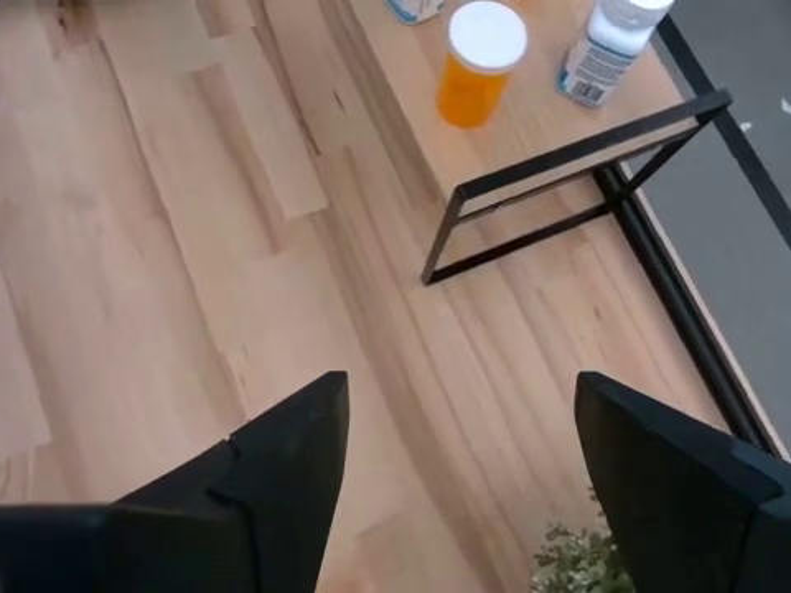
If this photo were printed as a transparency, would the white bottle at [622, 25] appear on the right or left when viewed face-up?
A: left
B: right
B: right
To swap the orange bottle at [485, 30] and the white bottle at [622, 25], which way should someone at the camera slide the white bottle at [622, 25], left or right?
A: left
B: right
A: left
